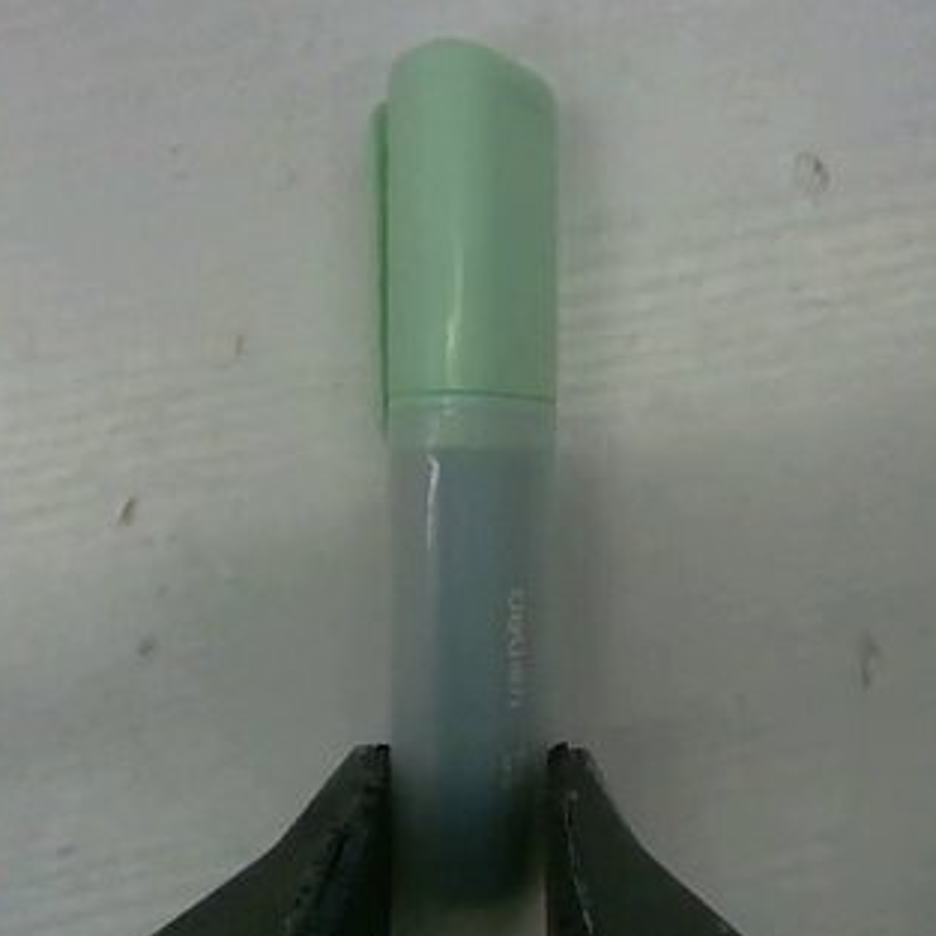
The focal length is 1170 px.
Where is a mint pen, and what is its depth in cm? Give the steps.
Location: (465, 124)
Endpoints: (393, 552), (545, 549)
Span in pixels = √((545 - 393)² + (552 - 549)²) = 152 px
Real span ≈ 1.7 cm
Distance from the camera = focal length × real span / span in pixels = 1170 × 1.7 / 152 = 13.1 cm
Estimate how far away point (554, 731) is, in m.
0.16
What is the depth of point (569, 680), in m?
0.16
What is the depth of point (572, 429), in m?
0.15
